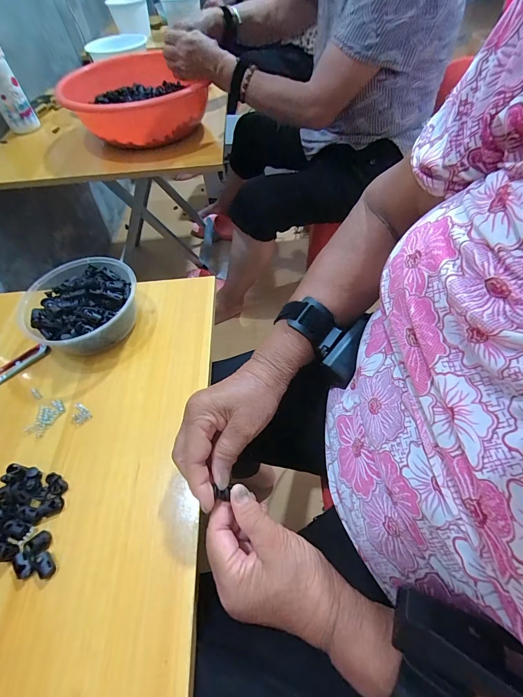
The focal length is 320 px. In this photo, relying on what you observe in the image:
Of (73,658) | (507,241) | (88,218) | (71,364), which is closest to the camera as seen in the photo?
(507,241)

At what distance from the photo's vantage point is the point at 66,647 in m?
0.257

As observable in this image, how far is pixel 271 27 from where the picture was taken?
81.2cm

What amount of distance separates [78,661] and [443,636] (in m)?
0.271

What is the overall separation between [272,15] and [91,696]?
1.200 m

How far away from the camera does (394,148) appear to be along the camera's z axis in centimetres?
73.7

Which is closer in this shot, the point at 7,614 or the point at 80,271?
the point at 7,614

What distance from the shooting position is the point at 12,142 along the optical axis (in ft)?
2.609

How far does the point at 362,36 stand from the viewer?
0.559m

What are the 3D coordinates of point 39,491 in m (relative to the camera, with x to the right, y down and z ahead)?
(-0.220, 0.142, 0.318)

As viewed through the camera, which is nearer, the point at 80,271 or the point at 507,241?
the point at 507,241

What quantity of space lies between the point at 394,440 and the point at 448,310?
0.096m

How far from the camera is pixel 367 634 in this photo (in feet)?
0.695

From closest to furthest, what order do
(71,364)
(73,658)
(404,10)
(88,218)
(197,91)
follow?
1. (73,658)
2. (71,364)
3. (404,10)
4. (197,91)
5. (88,218)

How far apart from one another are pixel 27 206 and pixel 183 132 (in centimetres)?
57.5

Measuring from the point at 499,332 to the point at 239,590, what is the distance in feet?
0.786

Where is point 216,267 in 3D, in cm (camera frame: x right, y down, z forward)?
(-16.8, -30.2, 119.8)

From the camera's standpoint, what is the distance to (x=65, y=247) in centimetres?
108.9

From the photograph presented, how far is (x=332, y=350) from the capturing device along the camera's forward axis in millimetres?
313

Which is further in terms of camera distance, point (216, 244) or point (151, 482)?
point (216, 244)

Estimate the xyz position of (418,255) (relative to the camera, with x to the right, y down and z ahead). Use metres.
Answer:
(0.097, -0.058, 0.198)

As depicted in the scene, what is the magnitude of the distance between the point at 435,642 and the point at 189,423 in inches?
8.22

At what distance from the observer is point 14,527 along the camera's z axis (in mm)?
300
